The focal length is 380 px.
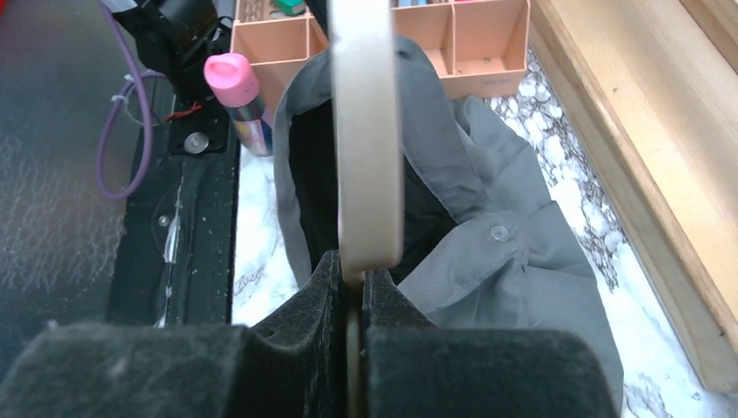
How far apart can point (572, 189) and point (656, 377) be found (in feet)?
0.635

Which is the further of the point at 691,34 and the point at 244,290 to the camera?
the point at 691,34

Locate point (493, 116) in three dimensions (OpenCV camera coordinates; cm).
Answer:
(14.7, -11.4, 45.3)

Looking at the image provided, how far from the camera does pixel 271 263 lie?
1.300 feet

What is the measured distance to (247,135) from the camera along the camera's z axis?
0.410 metres

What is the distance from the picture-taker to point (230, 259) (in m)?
0.403

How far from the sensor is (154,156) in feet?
1.492

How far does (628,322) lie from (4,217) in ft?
2.227

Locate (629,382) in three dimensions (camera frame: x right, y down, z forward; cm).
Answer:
(23.2, 15.4, 33.5)

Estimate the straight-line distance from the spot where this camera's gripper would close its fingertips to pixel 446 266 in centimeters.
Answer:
14.5

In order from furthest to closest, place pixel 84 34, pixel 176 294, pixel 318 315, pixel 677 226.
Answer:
pixel 84 34, pixel 176 294, pixel 677 226, pixel 318 315

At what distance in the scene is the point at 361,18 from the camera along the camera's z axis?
9.4 centimetres

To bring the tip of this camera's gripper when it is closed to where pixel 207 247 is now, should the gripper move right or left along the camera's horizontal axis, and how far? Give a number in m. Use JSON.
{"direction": "left", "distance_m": 0.172}

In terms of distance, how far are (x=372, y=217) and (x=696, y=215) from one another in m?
0.443

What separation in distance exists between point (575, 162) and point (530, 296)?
188 millimetres

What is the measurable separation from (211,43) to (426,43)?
0.255 meters

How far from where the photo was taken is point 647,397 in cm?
33.0

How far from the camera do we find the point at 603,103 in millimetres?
395

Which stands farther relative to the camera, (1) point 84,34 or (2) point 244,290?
(1) point 84,34

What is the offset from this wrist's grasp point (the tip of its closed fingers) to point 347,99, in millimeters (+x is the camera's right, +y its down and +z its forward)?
(-1, -48, -51)

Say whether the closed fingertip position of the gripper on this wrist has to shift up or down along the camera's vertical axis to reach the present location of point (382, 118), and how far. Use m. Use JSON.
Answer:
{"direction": "up", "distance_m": 0.043}

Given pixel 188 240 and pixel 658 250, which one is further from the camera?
pixel 188 240

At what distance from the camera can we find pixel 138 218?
421mm

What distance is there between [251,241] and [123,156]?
8.11 inches

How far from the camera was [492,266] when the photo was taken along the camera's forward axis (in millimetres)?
275

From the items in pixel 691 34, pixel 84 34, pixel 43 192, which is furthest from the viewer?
pixel 84 34

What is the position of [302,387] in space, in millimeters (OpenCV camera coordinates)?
(-10, 25, 53)
